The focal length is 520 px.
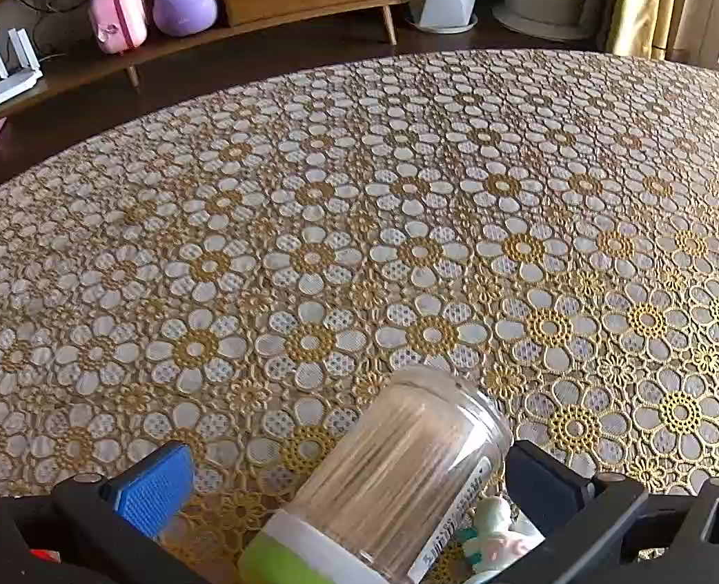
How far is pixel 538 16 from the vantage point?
4.745 feet

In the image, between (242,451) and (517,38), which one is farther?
(517,38)

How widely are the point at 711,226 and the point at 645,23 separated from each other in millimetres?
1407

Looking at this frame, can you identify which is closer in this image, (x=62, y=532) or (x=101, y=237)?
(x=62, y=532)

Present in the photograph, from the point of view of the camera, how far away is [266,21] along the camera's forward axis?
1.259m

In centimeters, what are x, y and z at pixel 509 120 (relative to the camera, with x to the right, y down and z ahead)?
(9.3, -10.7, 30.0)

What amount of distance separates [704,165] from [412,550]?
30.0cm

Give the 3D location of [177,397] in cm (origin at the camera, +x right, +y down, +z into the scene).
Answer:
(-7.2, 4.1, 19.2)

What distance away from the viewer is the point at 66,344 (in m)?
0.211

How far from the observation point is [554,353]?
0.196 m

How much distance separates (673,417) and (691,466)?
2.1 cm

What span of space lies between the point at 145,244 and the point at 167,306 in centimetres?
4.7

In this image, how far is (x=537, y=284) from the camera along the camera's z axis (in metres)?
0.218

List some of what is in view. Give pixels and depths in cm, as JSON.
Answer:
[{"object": "green lid", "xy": [286, 560], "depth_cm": 11.1}]

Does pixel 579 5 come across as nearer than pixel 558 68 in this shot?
No

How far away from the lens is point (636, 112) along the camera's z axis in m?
0.311

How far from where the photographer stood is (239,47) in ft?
4.861

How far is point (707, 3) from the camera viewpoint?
1.136 meters
